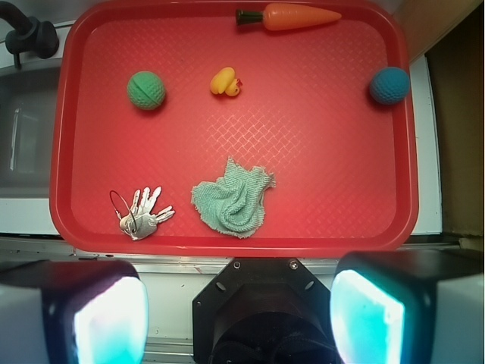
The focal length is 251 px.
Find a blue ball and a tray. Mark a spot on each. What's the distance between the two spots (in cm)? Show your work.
Blue ball: pixel (389, 85), depth ≈ 25.6 cm
Tray: pixel (68, 151), depth ≈ 28.1 cm
Difference in the image plane ≈ 36.4 cm
Depth difference = 28.1 − 25.6 = 2.5 cm
Total distance = √(difference in the image plane² + depth difference²) = √(36.4² + 2.5²) = 36.5 cm
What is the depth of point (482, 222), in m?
0.228
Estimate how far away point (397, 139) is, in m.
0.279
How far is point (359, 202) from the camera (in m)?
0.278
